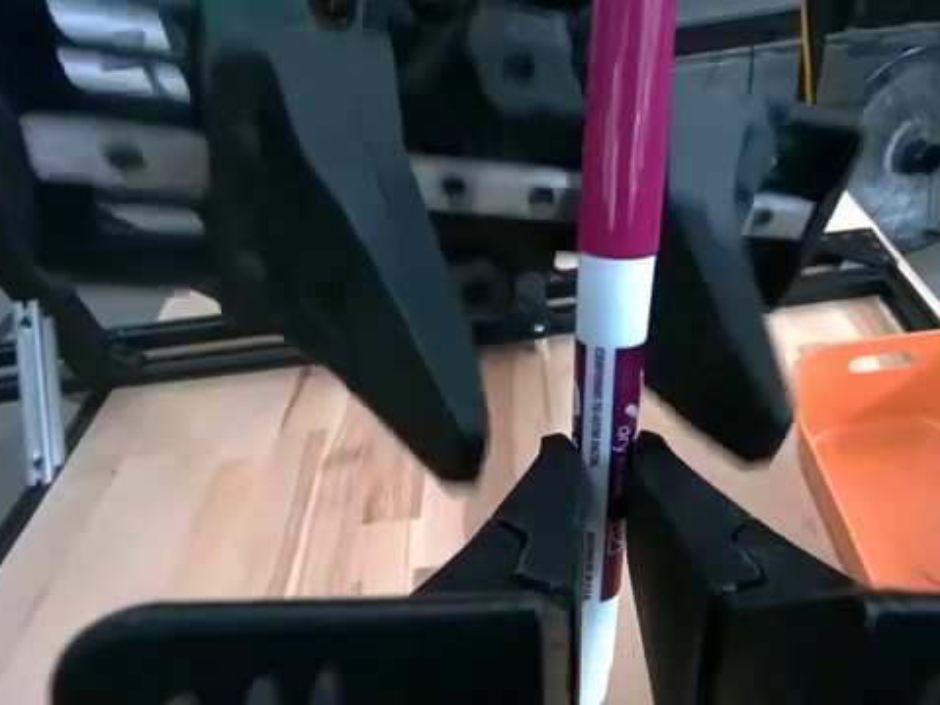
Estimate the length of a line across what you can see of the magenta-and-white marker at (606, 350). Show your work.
Real span ~ 1.0 cm
Edge pixels: (577, 349), (643, 353)
Span in pixels = sqrt((643 - 577)**2 + (353 - 349)**2) = 66 px
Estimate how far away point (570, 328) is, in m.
0.584
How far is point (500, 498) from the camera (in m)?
0.462
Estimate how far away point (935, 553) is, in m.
0.390
